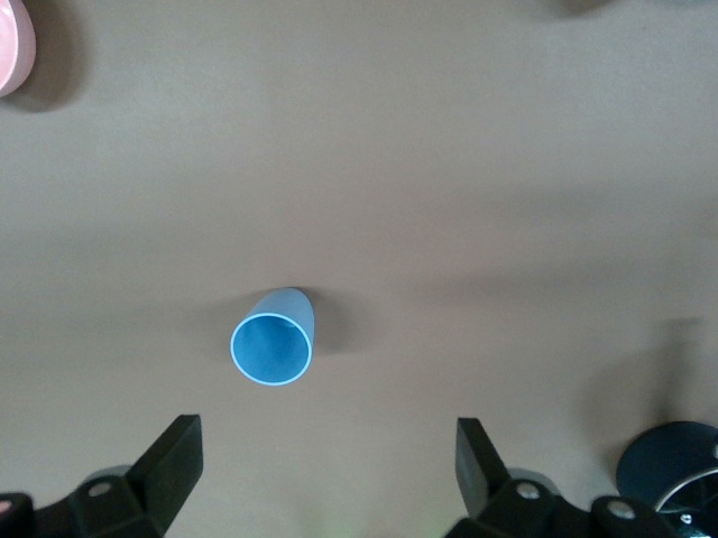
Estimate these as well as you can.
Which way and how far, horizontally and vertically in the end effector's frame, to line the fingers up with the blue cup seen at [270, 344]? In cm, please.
8.8 centimetres left; 6.1 centimetres down.
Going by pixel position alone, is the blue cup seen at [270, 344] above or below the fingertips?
Above.
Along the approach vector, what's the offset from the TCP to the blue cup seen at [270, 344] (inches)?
About 12.6 inches.
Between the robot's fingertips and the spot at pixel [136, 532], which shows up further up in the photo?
The robot's fingertips.
